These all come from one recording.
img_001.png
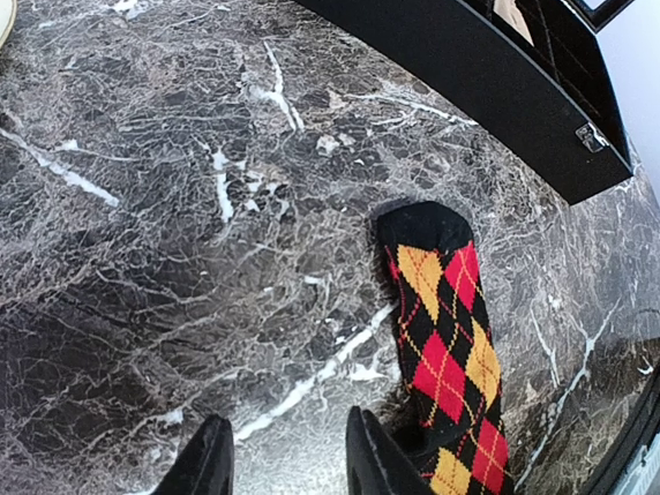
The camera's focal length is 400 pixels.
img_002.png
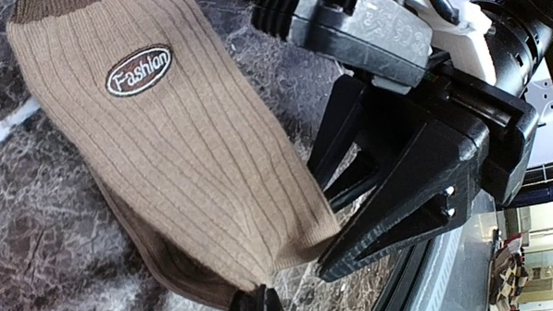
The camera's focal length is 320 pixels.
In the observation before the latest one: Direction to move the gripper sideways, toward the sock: right.
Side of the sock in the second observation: left.
